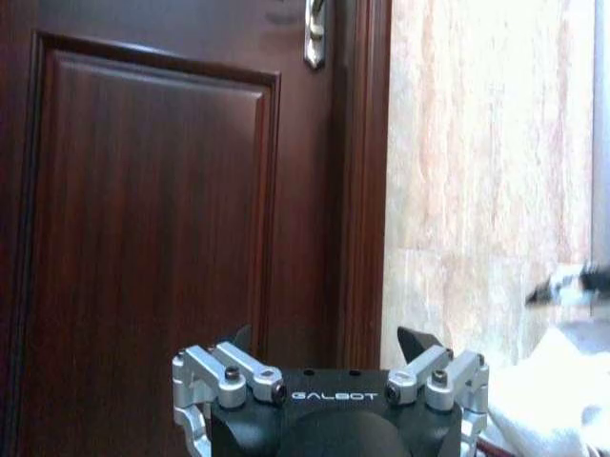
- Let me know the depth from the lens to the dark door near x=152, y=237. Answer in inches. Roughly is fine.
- approximately 23in
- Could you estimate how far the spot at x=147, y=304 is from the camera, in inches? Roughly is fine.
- approximately 23in
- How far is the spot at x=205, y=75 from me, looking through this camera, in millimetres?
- approximately 601mm
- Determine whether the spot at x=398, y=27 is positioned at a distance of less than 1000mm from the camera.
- yep
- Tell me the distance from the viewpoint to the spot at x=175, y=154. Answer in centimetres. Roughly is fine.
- approximately 59cm
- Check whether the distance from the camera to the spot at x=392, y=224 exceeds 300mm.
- yep
